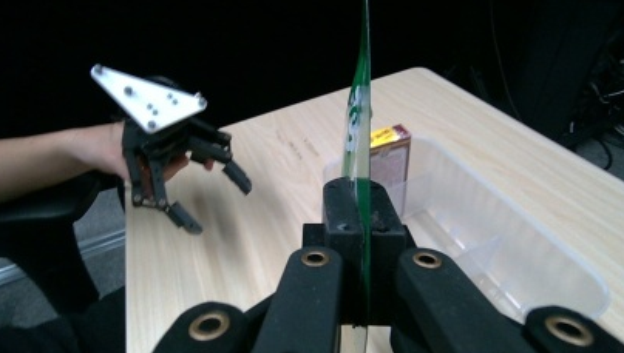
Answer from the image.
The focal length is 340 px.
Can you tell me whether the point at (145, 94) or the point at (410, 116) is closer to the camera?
the point at (145, 94)
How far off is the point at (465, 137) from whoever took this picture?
~51 cm
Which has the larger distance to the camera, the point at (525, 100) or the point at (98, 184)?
the point at (525, 100)
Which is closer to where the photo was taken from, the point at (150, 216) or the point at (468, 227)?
the point at (468, 227)
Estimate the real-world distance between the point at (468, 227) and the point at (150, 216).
~41 cm
